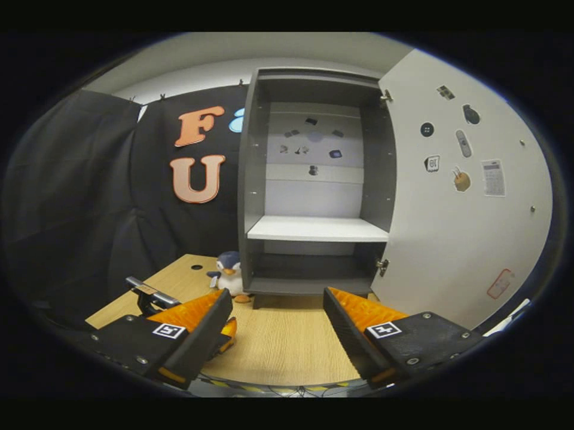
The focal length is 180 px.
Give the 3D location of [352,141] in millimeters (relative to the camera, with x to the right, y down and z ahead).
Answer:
(282, -362, 669)

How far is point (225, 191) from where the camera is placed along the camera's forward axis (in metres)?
0.94

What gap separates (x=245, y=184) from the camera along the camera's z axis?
405 mm

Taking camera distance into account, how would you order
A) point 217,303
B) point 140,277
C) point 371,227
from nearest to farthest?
1. point 217,303
2. point 371,227
3. point 140,277

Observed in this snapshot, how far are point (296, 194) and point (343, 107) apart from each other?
1.715 feet

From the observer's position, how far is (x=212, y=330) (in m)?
0.08

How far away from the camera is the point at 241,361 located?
0.28 m

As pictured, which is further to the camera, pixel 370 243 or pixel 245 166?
pixel 370 243

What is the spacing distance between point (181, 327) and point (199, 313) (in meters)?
0.03

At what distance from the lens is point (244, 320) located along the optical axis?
1.469 ft

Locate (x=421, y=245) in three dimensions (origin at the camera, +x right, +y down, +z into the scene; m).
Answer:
(0.282, 0.063, 0.284)

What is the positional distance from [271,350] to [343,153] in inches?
32.02

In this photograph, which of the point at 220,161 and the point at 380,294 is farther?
the point at 220,161

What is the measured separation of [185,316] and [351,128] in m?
0.84

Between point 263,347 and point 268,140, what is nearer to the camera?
point 263,347

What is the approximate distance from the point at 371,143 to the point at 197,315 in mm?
718

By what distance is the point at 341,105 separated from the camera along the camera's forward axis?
2.018ft

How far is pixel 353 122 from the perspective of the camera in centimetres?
64.8

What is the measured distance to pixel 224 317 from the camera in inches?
4.41

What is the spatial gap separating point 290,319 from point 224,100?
1.29 metres

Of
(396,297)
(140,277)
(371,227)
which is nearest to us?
(396,297)

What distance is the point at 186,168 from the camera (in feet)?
2.96

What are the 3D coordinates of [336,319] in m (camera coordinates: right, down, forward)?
(0.037, 0.084, 0.104)
